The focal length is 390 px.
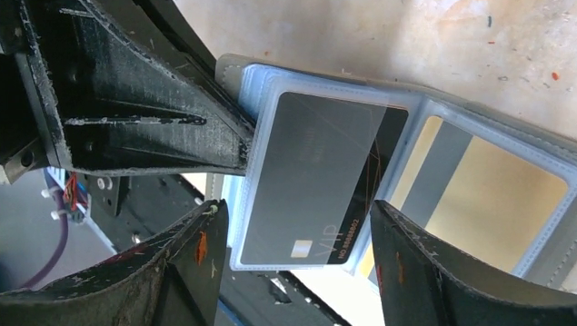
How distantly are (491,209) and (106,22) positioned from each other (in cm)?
15.6

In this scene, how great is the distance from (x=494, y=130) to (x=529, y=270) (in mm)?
58

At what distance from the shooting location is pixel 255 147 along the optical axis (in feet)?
0.493

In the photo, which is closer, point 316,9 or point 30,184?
point 316,9

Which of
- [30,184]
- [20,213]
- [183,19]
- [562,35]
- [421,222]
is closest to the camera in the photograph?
[562,35]

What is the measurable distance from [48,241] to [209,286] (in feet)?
1.444

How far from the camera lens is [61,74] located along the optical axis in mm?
136

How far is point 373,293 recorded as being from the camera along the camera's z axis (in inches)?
8.04

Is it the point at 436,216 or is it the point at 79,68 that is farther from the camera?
the point at 436,216

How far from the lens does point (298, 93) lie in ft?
0.462

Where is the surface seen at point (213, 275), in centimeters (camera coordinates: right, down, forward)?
(-2.5, 3.8, 13.5)

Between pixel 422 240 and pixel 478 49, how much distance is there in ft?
0.279

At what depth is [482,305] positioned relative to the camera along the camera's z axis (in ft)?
0.189

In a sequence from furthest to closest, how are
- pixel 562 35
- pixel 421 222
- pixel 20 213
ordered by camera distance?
pixel 20 213, pixel 421 222, pixel 562 35

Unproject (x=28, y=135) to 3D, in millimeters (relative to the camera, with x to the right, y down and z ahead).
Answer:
(-93, -10, 144)

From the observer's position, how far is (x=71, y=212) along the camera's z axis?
0.409 metres

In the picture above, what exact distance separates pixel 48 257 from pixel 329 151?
469mm

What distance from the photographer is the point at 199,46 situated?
153 millimetres

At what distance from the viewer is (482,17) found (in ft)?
0.462

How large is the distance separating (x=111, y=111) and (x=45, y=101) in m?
0.021

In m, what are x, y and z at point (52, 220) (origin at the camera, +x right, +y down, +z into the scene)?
(-0.268, 0.065, 0.457)

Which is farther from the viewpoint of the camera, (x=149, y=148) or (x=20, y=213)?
(x=20, y=213)

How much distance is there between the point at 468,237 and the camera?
0.164m
